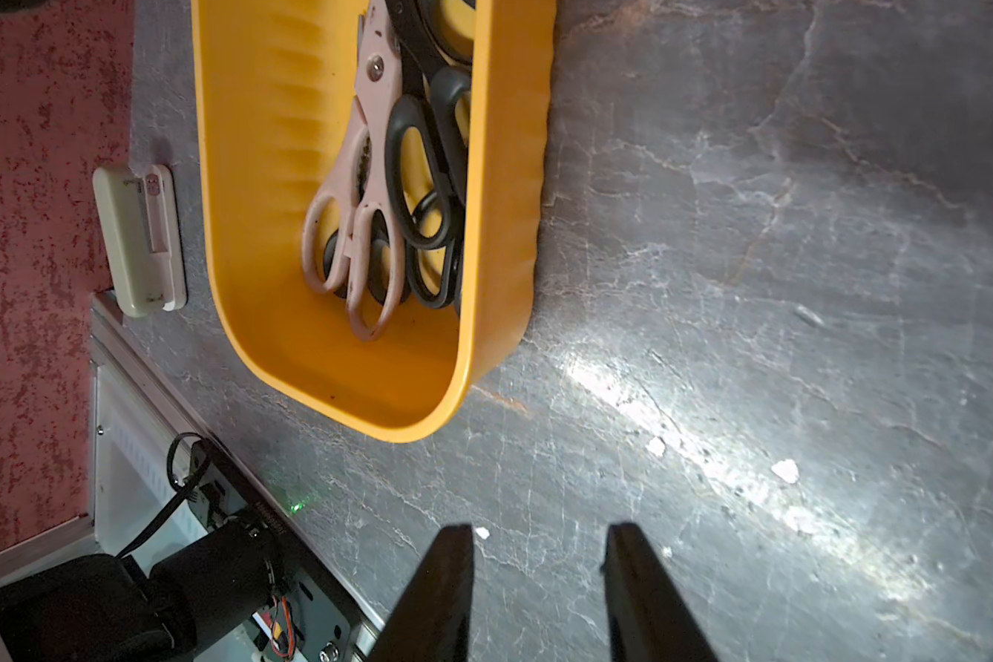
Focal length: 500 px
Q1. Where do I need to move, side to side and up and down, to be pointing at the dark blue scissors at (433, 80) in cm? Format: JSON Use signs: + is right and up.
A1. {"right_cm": -4.4, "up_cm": 6.1}

